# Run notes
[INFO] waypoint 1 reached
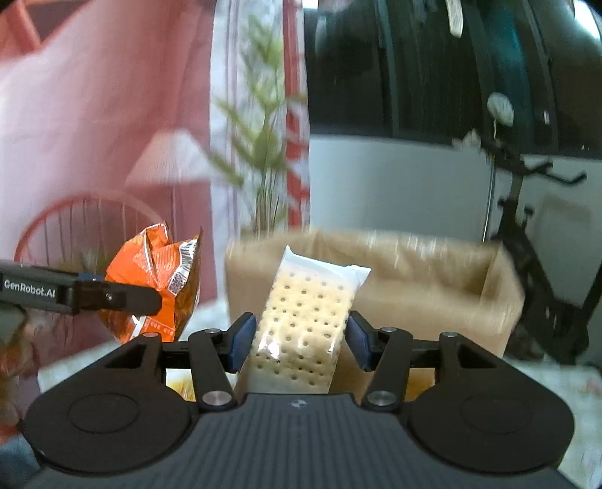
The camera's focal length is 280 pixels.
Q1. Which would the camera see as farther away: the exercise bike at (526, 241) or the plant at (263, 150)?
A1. the exercise bike

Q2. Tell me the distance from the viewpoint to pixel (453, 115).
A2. 54.0 in

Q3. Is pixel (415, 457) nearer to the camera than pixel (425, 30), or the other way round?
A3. pixel (415, 457)

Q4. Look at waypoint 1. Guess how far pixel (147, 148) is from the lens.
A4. 20.6 in

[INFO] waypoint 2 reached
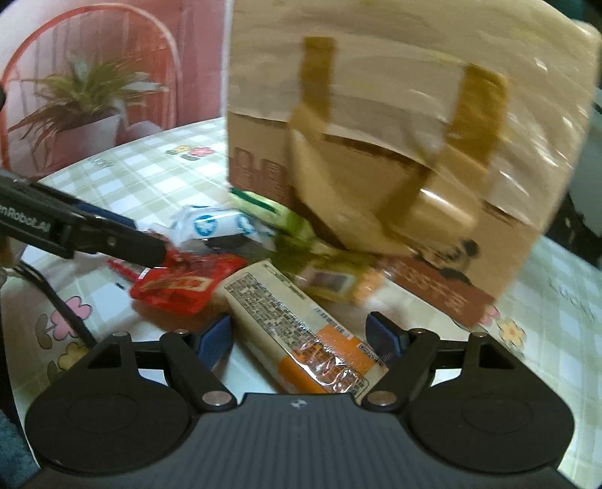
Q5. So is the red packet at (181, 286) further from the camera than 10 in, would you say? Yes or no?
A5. no

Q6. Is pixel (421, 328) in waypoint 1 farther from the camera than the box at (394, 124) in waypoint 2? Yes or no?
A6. yes

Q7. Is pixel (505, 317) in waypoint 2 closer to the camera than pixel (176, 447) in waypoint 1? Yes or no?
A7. no

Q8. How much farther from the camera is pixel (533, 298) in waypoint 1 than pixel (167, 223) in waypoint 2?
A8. 24.7 in

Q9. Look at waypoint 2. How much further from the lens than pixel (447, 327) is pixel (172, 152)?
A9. 8.4 in

